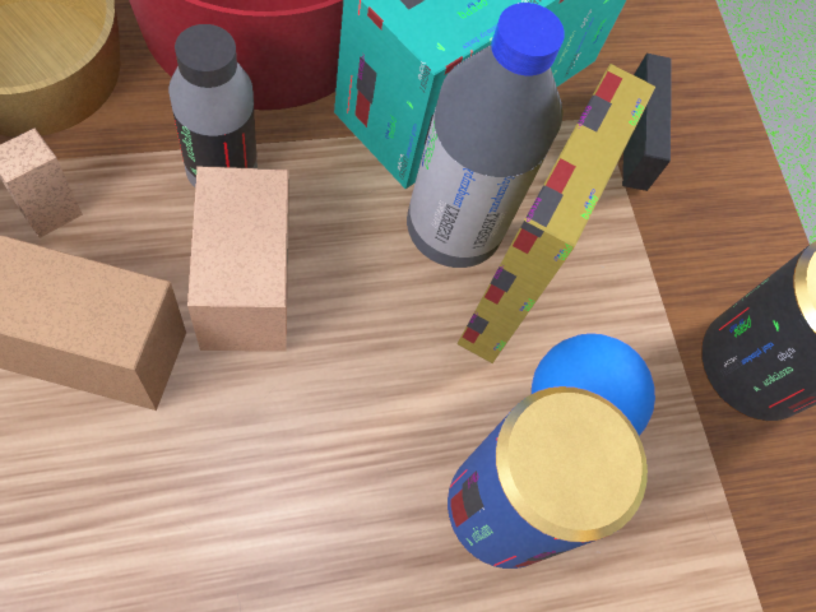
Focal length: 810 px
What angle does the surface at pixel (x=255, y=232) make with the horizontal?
Roughly 0 deg

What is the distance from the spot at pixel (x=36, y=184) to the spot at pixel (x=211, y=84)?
Roughly 4.4 inches

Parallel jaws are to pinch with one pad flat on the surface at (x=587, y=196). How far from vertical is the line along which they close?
Roughly 0 deg

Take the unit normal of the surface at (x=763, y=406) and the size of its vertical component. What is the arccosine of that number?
Roughly 90 deg

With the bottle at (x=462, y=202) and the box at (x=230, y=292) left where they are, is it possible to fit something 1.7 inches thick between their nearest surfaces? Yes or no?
Yes

